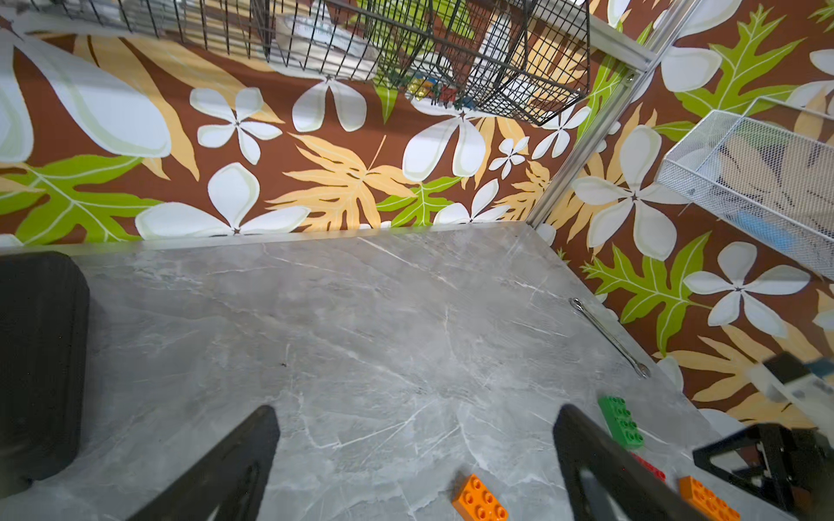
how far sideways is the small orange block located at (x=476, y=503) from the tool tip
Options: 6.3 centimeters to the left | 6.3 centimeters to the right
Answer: 6.3 centimeters to the right
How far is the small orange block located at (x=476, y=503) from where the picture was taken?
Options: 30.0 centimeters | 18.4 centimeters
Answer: 30.0 centimeters
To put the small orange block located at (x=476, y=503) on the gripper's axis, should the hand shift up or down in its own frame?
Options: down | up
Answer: down
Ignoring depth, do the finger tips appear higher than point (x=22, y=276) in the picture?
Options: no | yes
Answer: no
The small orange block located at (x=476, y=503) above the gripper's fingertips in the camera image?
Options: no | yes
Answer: no
